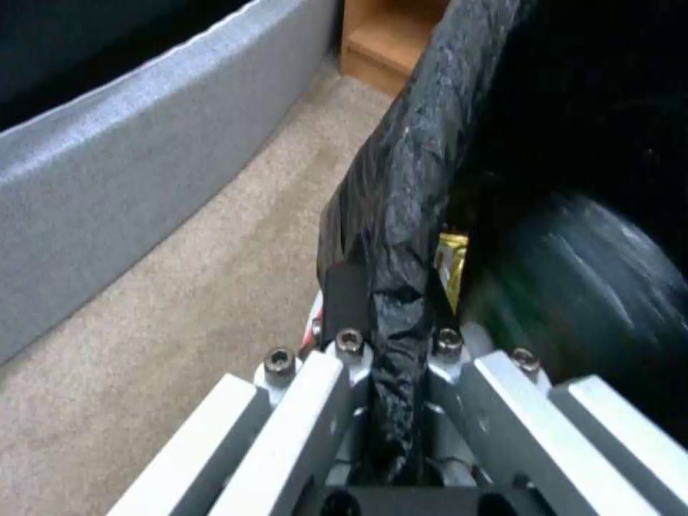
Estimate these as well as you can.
**Question:** Answer this for the image: the spot at pixel [434, 378] closer to the camera than the spot at pixel [218, 272]? Answer yes or no.
**Answer:** Yes.

**Question:** Which is further off, the spot at pixel [18, 478] or the spot at pixel [160, 236]?
**Answer:** The spot at pixel [160, 236].

**Question:** So how far away from us is the spot at pixel [62, 159] in this picture (m)? No need to be exact.
**Answer:** 0.36m.

